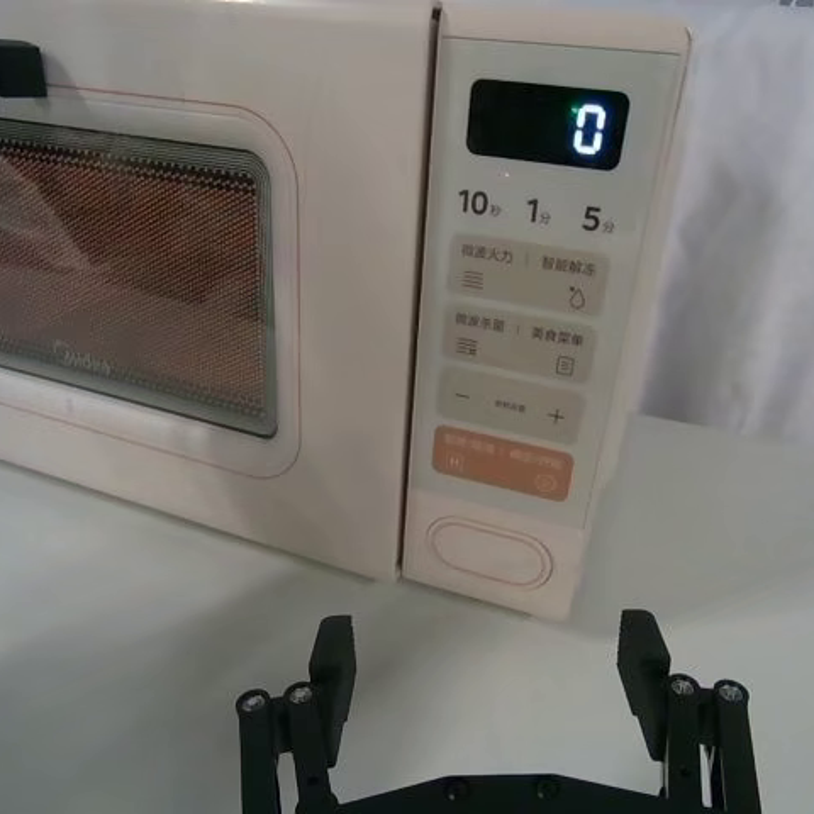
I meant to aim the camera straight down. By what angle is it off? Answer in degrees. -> 63
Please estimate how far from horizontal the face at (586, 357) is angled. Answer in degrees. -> 89
